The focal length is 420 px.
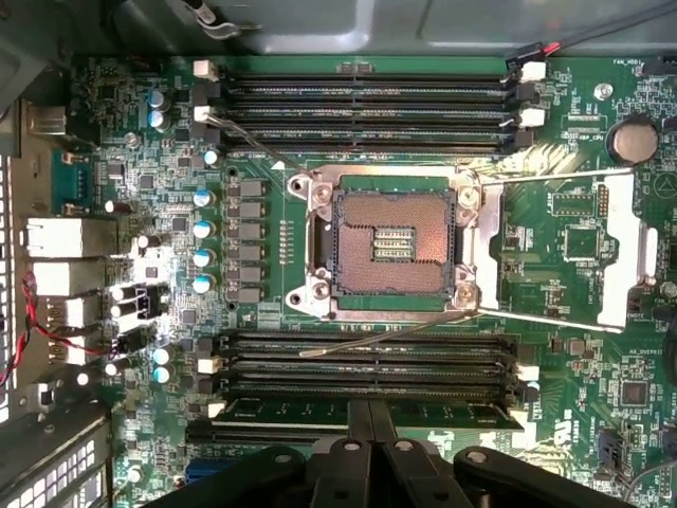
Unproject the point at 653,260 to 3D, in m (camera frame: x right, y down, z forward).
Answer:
(0.113, 0.001, 0.147)

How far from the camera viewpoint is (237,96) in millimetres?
200

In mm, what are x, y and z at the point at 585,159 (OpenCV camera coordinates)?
(120, -48, 200)

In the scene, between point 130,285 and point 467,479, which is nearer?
point 467,479

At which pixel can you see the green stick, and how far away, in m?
(264, 412), 0.191 m

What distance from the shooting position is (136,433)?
0.703 ft

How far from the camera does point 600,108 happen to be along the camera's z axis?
0.199 m

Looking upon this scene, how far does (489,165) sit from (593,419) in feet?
0.449

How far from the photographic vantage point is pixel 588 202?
7.91 inches

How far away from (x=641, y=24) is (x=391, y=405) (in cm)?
20.0

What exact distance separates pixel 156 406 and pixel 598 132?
0.851ft

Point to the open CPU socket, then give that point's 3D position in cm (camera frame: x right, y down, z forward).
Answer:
[395,242], at (2.8, -0.8, 20.4)

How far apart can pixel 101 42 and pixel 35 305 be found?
125 millimetres

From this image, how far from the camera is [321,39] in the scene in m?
0.196

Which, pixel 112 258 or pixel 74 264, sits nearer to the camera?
pixel 74 264

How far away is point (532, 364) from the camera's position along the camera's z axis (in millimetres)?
190

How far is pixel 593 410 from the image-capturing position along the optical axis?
0.675 ft

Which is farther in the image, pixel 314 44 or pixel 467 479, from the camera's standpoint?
pixel 314 44

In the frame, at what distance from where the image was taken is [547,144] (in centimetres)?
20.0
